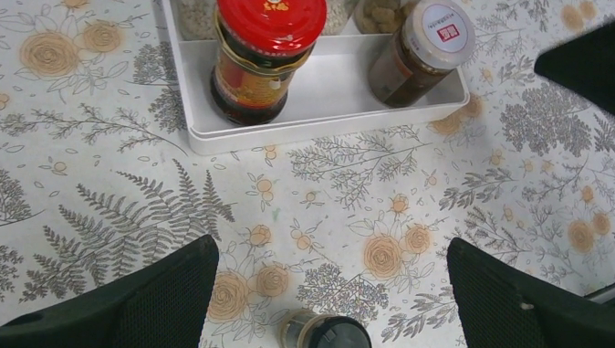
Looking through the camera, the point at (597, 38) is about 7.4 in away.
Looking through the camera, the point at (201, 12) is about 12.3 in away.
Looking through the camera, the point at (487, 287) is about 4.2 in away.
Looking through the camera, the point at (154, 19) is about 14.3 in away.
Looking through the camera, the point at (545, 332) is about 3.0 in away.
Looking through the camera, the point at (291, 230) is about 13.6 in away.
